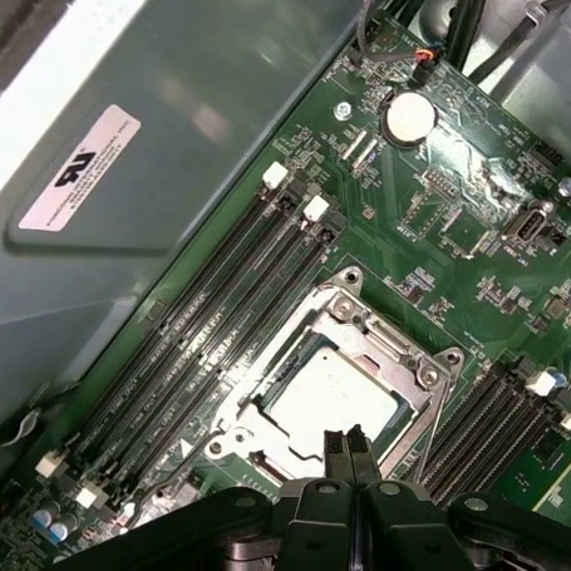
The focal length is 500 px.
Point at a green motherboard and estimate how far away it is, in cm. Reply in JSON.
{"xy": [560, 344], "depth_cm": 21.5}
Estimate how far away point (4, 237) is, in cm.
9.2
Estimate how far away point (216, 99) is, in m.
0.135
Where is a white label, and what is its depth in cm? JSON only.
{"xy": [116, 126], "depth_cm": 9.9}
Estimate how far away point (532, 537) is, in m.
0.094
